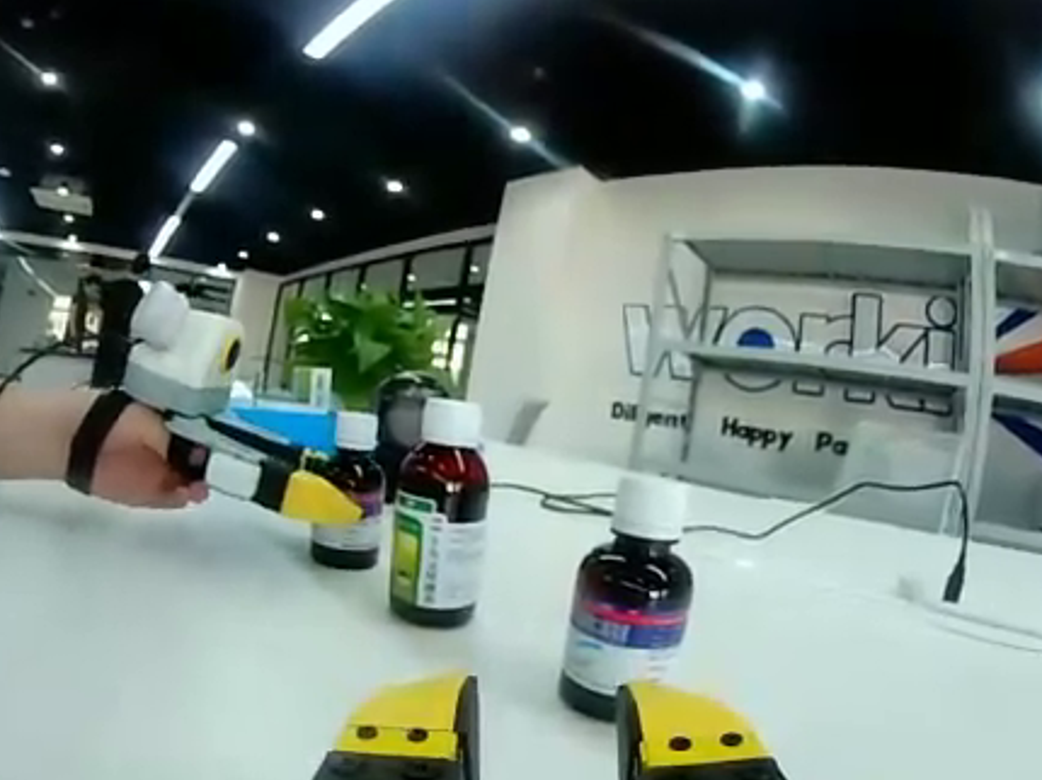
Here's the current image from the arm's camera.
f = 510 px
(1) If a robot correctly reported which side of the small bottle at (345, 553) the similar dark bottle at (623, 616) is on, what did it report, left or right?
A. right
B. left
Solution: A.
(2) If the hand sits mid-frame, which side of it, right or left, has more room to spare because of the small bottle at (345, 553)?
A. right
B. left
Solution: A.
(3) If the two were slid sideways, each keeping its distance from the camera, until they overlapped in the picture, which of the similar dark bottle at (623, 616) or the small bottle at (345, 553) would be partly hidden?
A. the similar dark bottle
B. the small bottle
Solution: B.
